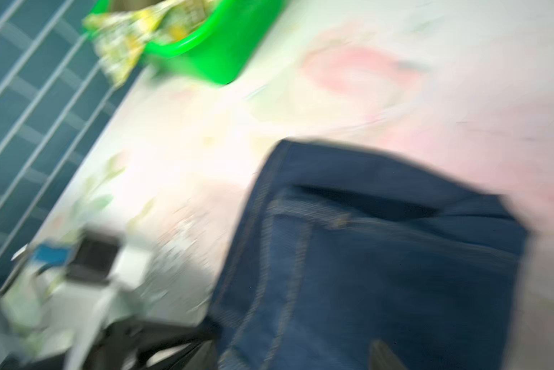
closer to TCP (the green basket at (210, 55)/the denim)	the denim
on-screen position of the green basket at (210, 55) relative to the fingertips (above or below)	above
